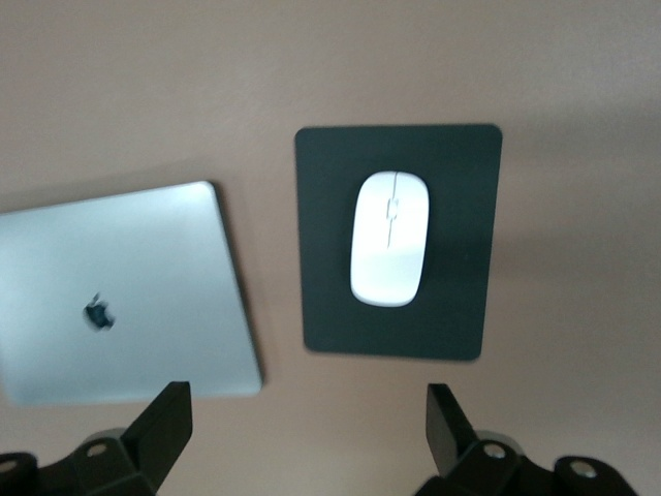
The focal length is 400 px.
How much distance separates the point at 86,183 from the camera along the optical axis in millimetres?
366

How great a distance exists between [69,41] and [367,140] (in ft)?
0.855

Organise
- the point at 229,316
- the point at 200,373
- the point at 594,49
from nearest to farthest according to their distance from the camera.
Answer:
1. the point at 594,49
2. the point at 229,316
3. the point at 200,373

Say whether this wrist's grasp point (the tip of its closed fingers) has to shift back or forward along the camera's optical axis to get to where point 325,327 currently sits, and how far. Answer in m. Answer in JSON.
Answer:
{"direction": "forward", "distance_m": 0.213}

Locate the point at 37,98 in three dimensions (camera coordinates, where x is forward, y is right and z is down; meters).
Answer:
(0.348, -0.259, -0.135)

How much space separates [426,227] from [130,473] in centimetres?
26.4

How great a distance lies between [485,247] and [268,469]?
1.093 ft

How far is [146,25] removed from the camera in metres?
0.318

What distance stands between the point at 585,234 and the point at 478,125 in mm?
125

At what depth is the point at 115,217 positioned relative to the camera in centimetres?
36.2

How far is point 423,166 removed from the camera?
32.2 centimetres

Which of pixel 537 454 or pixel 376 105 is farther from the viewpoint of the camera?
pixel 537 454

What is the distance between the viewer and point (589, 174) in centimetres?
30.9

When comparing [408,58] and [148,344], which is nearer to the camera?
[408,58]

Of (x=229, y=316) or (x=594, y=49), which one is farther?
(x=229, y=316)

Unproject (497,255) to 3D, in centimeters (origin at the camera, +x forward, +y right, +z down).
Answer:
(33.7, 13.8, 0.3)

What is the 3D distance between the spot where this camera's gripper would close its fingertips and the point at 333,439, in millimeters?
285

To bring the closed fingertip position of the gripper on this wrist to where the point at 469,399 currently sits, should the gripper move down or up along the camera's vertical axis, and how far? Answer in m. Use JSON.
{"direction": "down", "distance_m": 0.078}

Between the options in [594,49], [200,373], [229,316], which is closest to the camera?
[594,49]

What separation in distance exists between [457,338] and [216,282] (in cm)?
22.5

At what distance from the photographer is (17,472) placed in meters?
0.094

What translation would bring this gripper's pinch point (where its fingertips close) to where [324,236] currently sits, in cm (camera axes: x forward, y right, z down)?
(18.6, 0.3, -7.6)

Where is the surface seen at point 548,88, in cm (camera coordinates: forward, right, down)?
(29.5, 16.0, -12.2)

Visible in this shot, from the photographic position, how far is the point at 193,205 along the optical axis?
347 millimetres

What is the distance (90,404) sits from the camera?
1.462 ft

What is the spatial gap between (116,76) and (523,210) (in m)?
0.355

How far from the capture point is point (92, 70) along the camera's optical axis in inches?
13.16
